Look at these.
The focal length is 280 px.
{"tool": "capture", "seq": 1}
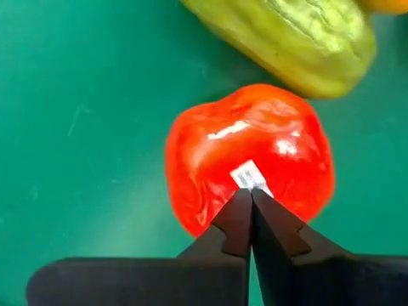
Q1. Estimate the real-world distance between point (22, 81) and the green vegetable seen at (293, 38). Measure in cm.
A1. About 15.3cm apart.

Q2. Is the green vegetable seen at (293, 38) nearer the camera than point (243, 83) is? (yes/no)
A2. yes

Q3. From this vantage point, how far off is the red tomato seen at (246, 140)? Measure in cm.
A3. It's roughly 11.9cm from the lens.

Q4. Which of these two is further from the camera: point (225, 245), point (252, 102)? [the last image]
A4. Point (252, 102), it's more distant.

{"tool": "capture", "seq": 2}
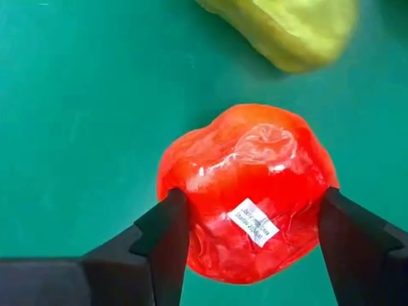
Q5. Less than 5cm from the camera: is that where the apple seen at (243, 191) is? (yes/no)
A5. no

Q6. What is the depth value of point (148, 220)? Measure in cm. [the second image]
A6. Maybe 7.8cm.

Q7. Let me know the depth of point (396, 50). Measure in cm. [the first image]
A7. The depth is 15.0cm.

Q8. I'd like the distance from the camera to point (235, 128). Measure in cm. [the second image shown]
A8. 10.1cm, roughly.

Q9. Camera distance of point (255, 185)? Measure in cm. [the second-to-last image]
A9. Estimated at 11.7cm.

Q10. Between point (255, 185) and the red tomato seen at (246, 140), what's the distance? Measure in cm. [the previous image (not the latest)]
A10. Roughly 2.0cm.

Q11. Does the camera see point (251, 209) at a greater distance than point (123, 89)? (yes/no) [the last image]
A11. no

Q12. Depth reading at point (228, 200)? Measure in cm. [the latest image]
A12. 9.4cm or so.

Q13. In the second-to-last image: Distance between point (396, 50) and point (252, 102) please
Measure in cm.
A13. 9.9cm or so.

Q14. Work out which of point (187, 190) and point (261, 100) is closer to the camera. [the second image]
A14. Closer: point (187, 190)

